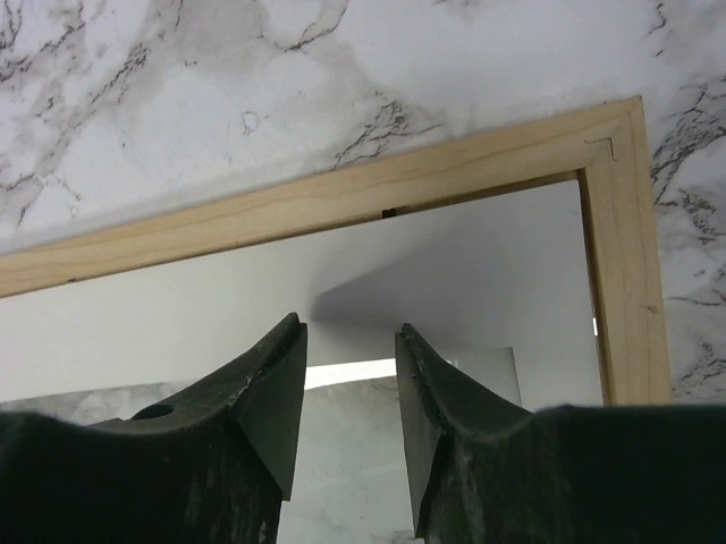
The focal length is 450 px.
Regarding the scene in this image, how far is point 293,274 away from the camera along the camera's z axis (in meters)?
0.159

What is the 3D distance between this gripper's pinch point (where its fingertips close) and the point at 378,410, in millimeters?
42

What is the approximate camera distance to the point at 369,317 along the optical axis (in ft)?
0.513

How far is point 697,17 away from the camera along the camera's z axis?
11.7 cm

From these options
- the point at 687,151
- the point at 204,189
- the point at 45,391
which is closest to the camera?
the point at 687,151

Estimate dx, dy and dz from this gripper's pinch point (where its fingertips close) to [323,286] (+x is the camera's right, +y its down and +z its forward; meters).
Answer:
(-0.009, -0.016, 0.008)

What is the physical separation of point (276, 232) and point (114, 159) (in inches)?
2.92

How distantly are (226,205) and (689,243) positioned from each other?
0.151m

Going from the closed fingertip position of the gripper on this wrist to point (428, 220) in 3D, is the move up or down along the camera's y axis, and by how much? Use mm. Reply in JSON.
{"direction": "up", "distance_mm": 37}

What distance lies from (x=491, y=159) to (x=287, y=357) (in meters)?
0.084

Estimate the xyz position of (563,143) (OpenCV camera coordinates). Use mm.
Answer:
(57, -38, 128)

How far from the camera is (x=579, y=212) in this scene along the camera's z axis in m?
0.130

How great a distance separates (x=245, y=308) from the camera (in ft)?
0.549

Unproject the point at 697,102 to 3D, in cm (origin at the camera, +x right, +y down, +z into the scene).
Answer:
(9.2, -4.8, 12.2)

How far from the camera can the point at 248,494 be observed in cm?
8.5

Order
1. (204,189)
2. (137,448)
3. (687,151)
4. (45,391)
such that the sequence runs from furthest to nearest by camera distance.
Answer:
(45,391) > (204,189) > (687,151) > (137,448)

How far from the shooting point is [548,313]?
0.459 ft

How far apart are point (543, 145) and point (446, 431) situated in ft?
0.322

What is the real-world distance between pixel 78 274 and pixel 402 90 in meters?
0.151

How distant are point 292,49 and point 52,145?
4.29 inches

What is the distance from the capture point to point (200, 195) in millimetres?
166

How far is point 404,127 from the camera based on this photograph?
0.467ft

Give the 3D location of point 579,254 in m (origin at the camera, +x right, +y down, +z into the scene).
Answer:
(0.064, -0.006, 0.133)

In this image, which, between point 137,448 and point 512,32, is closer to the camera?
point 137,448

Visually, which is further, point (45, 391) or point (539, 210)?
point (45, 391)

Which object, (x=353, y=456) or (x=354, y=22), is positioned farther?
(x=353, y=456)

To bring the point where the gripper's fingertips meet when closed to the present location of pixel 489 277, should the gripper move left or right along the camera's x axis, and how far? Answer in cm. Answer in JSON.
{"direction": "right", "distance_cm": 4.5}
